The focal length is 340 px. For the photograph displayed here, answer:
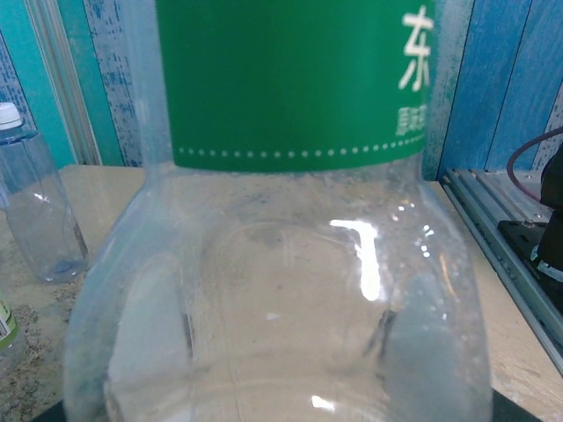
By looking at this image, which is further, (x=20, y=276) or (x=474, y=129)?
(x=474, y=129)

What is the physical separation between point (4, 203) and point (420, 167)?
59.6cm

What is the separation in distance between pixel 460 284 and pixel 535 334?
7.4 centimetres

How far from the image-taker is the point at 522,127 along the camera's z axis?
58.4 centimetres

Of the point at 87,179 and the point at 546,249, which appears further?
the point at 87,179

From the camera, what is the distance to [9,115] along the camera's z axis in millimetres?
293

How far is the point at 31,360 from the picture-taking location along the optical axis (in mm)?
281

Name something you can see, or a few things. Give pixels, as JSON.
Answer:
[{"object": "green label", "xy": [286, 83]}]

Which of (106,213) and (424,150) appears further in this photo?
(424,150)

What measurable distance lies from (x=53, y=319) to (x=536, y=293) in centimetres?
47.3

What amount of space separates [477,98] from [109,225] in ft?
2.01

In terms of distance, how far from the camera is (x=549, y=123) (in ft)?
1.88

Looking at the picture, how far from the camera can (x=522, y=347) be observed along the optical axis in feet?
0.95

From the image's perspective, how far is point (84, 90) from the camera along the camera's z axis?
2.218 ft

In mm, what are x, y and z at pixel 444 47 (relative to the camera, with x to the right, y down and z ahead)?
(257, -260, 540)

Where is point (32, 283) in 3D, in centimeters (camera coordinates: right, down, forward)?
(-26.9, 7.8, 36.6)

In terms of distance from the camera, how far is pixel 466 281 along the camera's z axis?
355 mm

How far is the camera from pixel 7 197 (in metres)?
0.32
